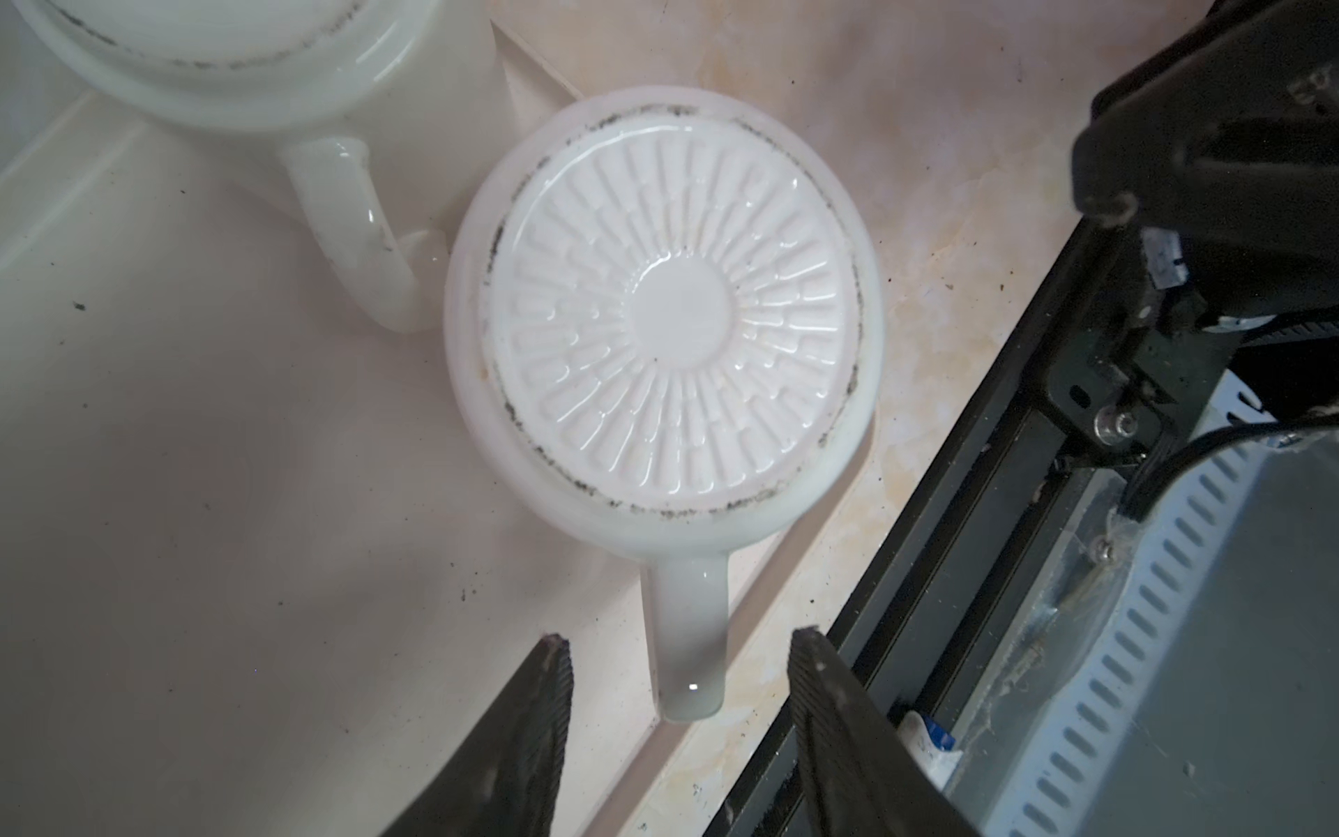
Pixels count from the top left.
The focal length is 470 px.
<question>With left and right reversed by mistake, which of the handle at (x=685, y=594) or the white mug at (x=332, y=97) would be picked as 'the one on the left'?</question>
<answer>the handle</answer>
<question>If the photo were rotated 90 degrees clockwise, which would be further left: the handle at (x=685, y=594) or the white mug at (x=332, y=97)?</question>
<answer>the handle</answer>
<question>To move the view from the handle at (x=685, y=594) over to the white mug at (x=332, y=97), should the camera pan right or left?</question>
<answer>left</answer>
